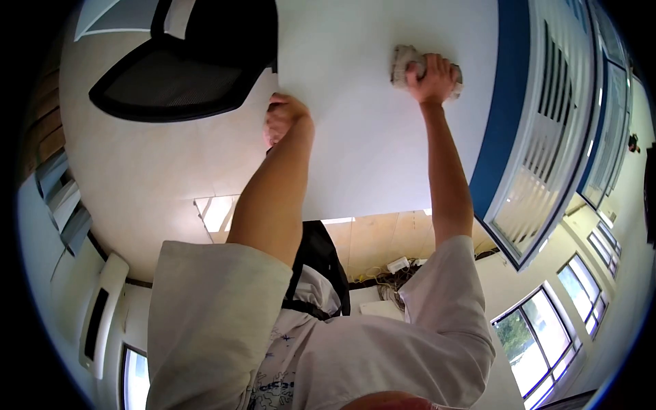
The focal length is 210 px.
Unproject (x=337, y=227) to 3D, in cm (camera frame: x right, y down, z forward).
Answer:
(-2.2, 26.0, 176.3)

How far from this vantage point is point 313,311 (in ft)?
1.510

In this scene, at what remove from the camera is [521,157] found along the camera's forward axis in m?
0.434

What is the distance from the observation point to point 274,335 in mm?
232

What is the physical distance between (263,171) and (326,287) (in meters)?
0.439

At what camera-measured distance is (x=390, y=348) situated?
19.5cm

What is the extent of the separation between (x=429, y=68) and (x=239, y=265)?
48.4 cm

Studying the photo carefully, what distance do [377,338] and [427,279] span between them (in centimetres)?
13.6

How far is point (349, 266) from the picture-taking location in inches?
83.42

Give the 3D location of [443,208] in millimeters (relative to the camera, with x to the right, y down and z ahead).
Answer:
(180, 22, 338)

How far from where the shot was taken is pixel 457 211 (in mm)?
325

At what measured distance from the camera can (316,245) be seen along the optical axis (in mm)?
698

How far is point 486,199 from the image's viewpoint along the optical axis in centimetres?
56.7

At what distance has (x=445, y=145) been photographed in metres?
0.376

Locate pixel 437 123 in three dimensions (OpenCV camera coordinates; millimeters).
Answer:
(206, -154, 394)
